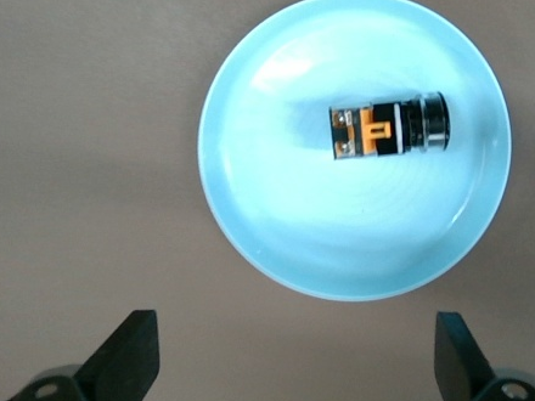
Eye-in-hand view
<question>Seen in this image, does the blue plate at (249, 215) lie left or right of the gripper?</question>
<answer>left</answer>
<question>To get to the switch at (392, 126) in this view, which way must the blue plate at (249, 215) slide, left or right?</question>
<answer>right</answer>
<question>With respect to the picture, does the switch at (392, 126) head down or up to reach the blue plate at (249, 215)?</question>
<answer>down</answer>
